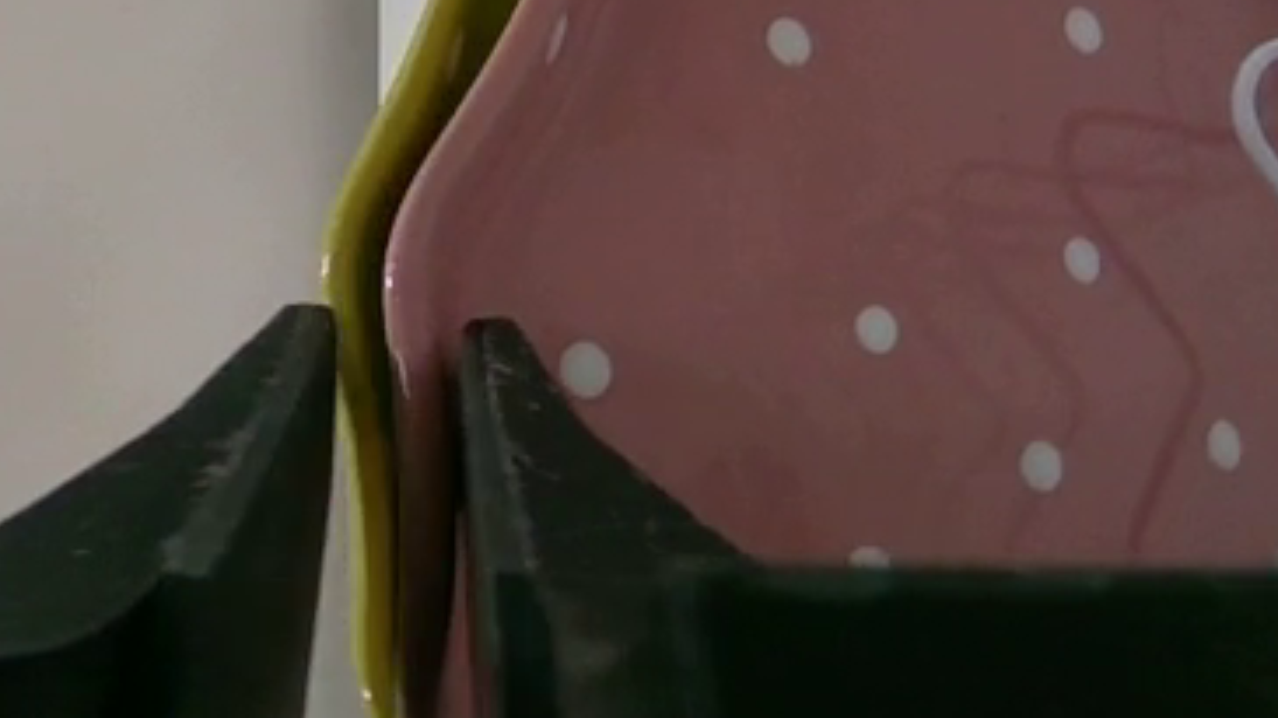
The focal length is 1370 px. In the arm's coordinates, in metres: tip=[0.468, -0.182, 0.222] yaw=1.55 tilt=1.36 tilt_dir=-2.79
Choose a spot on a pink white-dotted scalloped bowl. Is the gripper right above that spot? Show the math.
Pink white-dotted scalloped bowl: at (985, 271)
Where the gripper would land: (550, 351)
Gap right in the picture ≈ 0.015 m
Gap up in the picture ≈ 0.013 m
Picture right, in the arm's axes = (cos(yaw), sin(yaw)) = (cos(1.55), sin(1.55)) = (0.021, 1.000)
Picture up, in the arm's axes = (-sin(yaw), cos(yaw)) = (-1.000, 0.021)
Move = gap right * picture right + gap up * picture up = 0.015 * (0.021, 1.000) + 0.013 * (-1.000, 0.021) = (-0.013, 0.015) m
Goal = tip + move = (0.468, -0.182) + (-0.013, 0.015) = (0.455, -0.167) m
Length of the move = sqrt((-0.013)^2 + 0.015^2) = 0.01985 m
Lined up (within 0.02 m)? 0.01985 < 0.02, so yes
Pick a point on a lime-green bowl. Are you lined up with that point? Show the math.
Lime-green bowl: at (425, 71)
Where the gripper would land: (550, 351)
Gap right in the picture ≈ 0.000 m
Gap up in the picture ≈ 0.031 m
Picture right, in the arm's axes = (cos(yaw), sin(yaw)) = (cos(1.55), sin(1.55)) = (0.021, 1.000)
Picture up, in the arm's axes = (-sin(yaw), cos(yaw)) = (-1.000, 0.021)
Move = gap right * picture right + gap up * picture up = 0.000 * (0.021, 1.000) + 0.031 * (-1.000, 0.021) = (-0.031, 0.001) m
Goal = tip + move = (0.468, -0.182) + (-0.031, 0.001) = (0.437, -0.181) m
Length of the move = sqrt((-0.031)^2 + 0.001^2) = 0.031 m
Lined up (within 0.02 m)? 0.031 >= 0.02, so no
